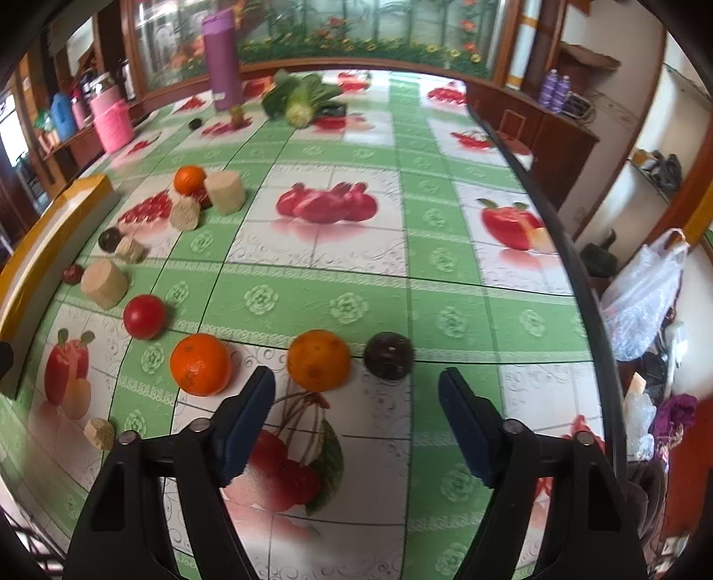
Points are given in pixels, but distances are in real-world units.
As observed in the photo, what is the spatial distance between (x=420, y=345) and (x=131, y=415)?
0.622 ft

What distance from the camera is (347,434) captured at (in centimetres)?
12.8

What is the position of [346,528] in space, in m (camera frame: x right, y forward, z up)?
(-0.004, 0.100, -0.114)

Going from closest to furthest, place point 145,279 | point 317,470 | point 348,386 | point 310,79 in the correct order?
point 317,470
point 348,386
point 145,279
point 310,79

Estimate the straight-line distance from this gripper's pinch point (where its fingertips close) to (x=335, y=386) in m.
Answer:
0.013

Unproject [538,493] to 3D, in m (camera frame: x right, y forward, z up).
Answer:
(0.111, 0.105, -0.118)

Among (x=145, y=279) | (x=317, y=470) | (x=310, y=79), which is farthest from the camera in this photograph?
(x=310, y=79)

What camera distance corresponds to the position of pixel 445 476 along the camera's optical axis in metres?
0.116

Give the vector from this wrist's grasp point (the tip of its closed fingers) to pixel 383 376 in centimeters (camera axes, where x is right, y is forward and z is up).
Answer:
(1.4, 0.9, -0.4)

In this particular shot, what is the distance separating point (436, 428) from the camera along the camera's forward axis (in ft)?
0.429

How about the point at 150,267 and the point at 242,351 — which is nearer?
the point at 242,351

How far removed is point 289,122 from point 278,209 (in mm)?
202

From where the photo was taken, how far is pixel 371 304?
0.172m

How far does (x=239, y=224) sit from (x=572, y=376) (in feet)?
0.939

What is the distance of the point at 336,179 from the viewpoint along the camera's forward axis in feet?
0.811

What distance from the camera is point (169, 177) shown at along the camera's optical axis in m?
0.256

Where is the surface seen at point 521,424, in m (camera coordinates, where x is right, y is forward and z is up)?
(0.053, 0.068, -0.040)

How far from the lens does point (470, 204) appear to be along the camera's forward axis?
0.781 feet

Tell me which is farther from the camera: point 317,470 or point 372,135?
point 372,135

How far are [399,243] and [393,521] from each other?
0.183 m

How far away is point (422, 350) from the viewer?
0.156 meters

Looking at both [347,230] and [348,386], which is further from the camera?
[347,230]

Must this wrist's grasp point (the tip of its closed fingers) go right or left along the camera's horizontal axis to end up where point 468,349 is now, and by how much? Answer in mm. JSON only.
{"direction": "right", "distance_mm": 69}

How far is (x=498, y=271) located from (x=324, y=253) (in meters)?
0.135

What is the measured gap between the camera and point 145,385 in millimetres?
130

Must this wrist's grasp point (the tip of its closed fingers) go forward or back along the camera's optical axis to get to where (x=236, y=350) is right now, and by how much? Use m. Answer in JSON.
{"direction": "forward", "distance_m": 0.021}
